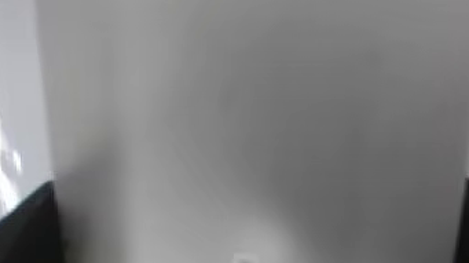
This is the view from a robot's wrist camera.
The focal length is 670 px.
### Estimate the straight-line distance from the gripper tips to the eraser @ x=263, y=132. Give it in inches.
Roughly 1.1 inches

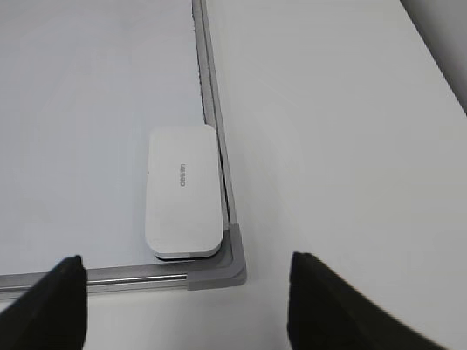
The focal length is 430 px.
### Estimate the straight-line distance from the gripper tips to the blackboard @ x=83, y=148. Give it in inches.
Roughly 12.6 inches

